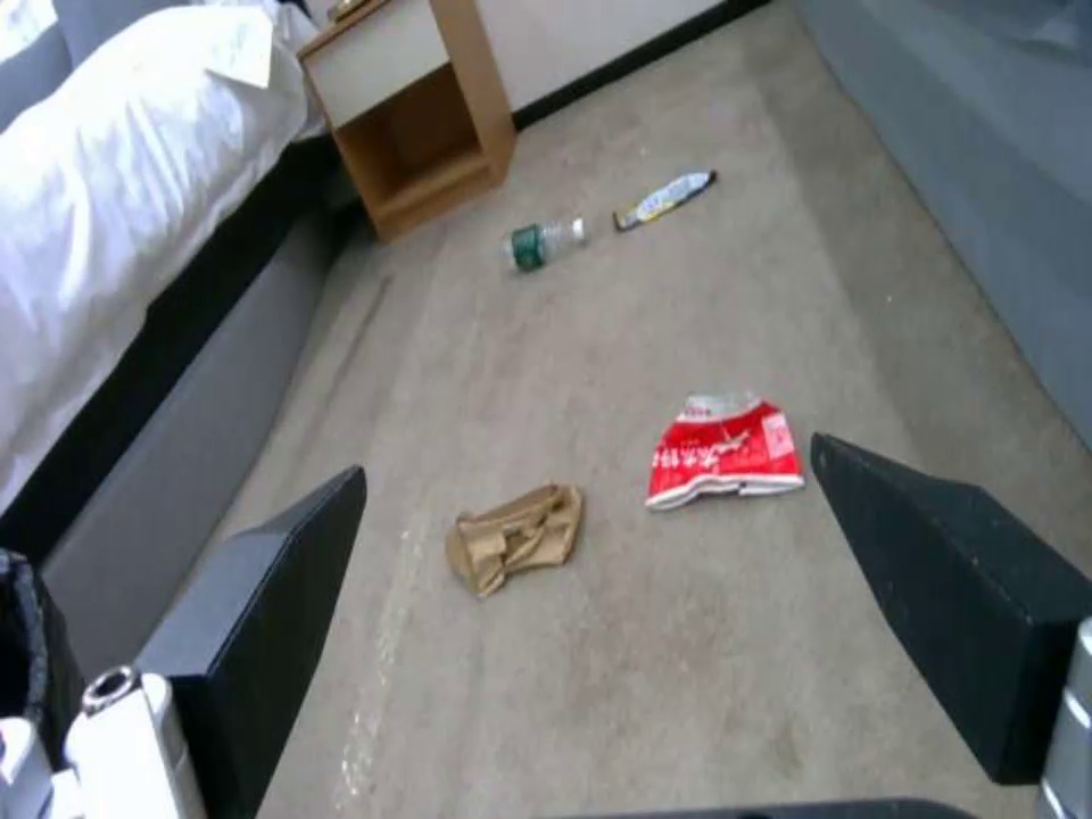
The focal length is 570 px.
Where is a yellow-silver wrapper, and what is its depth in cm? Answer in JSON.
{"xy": [666, 198], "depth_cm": 106.9}
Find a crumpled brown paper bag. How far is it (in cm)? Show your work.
Location: (518, 537)
Endpoints: (449, 563), (582, 516)
Size in pixels = sqrt((582 - 449)^2 + (563 - 516)^2) = 141 px
Real size ≈ 17.1 cm
Depth = focal length * real size / size in pixels = 570 * 17.1 / 141 = 69.1 cm
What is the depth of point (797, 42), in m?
1.289
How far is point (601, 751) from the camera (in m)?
0.500
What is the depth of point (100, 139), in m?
0.958
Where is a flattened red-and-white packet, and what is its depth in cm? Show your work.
Location: (719, 452)
Endpoints: (653, 457), (791, 436)
Size in pixels = sqrt((791 - 653)^2 + (457 - 436)^2) = 140 px
Real size ≈ 15.0 cm
Depth = focal length * real size / size in pixels = 570 * 15.0 / 140 = 61.1 cm
